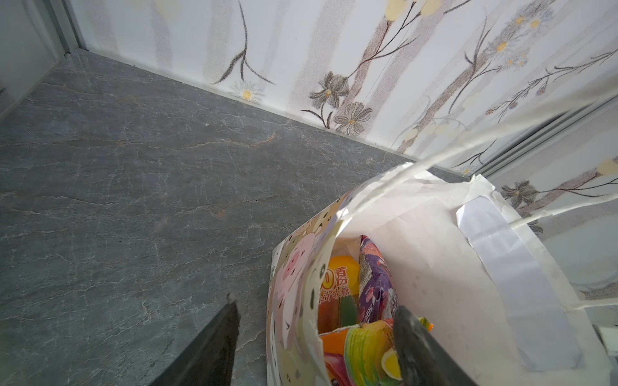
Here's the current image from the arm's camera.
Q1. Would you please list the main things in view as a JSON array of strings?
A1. ["paper bag", "bag handles", "colourful packets", "dark grey surface", "patterned wall", "gripper fingers"]

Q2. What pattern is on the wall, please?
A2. Flowers and branches

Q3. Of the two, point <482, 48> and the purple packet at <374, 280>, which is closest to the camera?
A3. the purple packet at <374, 280>

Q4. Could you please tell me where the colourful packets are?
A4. Inside the paper bag

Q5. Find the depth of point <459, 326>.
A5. 0.224 m

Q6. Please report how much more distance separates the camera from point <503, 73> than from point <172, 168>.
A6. 0.207 m

